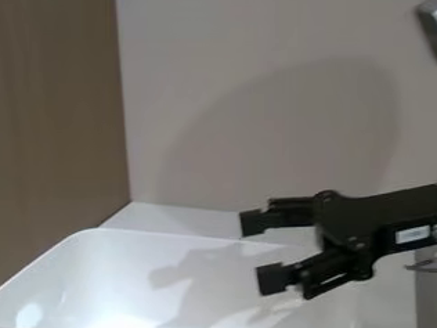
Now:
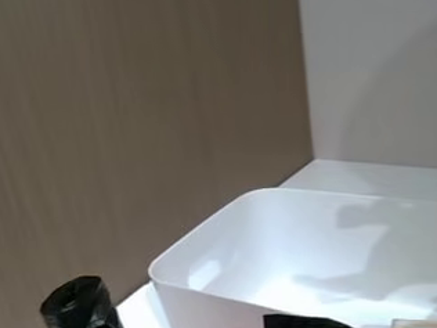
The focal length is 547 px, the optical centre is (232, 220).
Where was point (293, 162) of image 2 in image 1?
[113, 204]
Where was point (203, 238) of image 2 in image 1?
[32, 278]
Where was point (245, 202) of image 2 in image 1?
[73, 242]
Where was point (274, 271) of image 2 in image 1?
[102, 311]
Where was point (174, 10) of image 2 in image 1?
out of view
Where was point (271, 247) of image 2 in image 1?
[99, 286]
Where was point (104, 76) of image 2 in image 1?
out of view
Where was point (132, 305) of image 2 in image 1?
out of view
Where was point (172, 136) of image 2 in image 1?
out of view
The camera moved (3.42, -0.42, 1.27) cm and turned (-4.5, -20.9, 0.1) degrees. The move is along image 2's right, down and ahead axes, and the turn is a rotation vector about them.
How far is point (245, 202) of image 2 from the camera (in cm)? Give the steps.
Same point in image 1: (73, 242)
Lens distortion: small
Corrected for the turn = (73, 242) rotated by (4.5, 20.9, -0.1) degrees = (277, 199)
Disparity in x = 277 - 245 = 32 px
Pixels from centre = 277 - 232 = 45 px
Depth = (focal length * move right - pixels from centre * move ahead) / disparity = (547 * 3.42 - 45 * 1.27) / 32 = (1870.74 - 57.15) / 32 = 1813.59 / 32 = 56.7 cm
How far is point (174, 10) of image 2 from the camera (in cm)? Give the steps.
Same point in image 1: out of view, so can't triangulate
Estimated depth ~ 65.4 cm
